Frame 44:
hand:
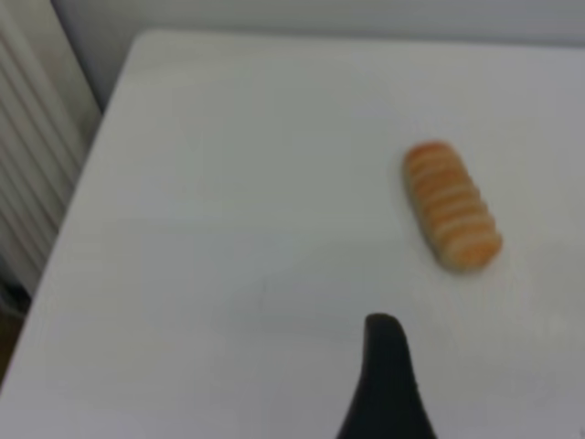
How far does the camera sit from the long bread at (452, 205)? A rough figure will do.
53 cm
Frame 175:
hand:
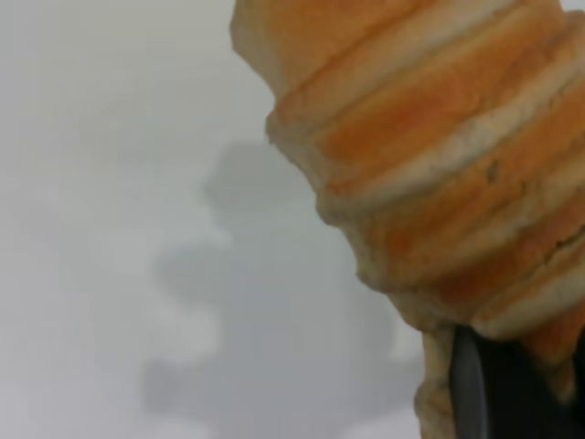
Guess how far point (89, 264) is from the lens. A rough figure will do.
31 cm
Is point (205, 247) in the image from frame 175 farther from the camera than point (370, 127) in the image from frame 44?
No
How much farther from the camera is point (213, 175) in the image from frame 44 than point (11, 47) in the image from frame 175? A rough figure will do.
29 cm
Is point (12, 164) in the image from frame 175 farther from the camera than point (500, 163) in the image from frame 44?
No
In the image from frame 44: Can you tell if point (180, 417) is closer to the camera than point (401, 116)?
Yes
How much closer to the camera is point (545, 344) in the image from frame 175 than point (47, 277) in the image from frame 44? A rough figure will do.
44 cm
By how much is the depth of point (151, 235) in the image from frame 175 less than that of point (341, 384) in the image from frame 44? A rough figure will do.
16 cm
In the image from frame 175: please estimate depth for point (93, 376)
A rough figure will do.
30 cm
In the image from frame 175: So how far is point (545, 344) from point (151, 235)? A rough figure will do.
25 cm
